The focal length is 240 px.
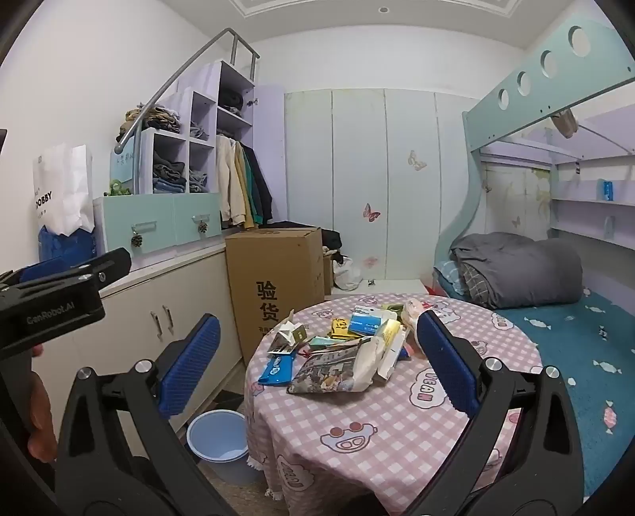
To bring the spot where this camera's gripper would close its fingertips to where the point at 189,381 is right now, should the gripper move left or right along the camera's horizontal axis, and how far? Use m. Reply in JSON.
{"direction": "left", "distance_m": 0.052}

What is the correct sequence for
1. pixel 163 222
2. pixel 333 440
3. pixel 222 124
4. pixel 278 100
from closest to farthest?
1. pixel 333 440
2. pixel 163 222
3. pixel 222 124
4. pixel 278 100

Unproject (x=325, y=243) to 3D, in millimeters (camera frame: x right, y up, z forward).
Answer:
(44, 3, 1616)

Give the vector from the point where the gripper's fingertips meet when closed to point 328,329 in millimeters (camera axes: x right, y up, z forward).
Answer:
(19, -148, 382)

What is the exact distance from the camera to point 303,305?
1168mm

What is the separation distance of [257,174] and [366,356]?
1.484 metres

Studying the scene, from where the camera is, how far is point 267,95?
1620 mm

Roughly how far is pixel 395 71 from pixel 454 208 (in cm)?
115.2

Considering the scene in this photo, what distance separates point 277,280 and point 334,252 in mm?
557

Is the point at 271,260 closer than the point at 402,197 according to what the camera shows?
Yes

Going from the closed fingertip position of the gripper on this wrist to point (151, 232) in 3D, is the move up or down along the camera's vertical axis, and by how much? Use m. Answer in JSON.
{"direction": "up", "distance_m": 0.083}

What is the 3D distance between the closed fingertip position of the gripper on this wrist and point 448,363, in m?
0.072

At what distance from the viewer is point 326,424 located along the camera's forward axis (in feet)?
0.819

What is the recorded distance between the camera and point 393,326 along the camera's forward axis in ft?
1.153

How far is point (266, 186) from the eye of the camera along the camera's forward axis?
1679 mm

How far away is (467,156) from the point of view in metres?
1.485

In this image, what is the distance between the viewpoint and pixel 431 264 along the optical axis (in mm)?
1686

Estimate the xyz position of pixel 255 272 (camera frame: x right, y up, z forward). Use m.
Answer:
(-0.312, -0.136, 1.174)

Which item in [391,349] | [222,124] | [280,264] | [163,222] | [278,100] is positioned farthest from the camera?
[278,100]

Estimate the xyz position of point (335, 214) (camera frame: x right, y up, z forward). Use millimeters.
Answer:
(120, 219, 1765)

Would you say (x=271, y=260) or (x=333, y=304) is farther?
(x=271, y=260)

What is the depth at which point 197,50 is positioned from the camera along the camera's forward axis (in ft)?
4.275

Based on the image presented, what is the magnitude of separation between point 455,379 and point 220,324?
127.4cm

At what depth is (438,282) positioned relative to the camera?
61.80 inches

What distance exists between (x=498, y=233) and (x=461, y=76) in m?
1.287

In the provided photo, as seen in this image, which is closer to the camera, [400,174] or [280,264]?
[280,264]

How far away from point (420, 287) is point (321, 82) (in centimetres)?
168.3
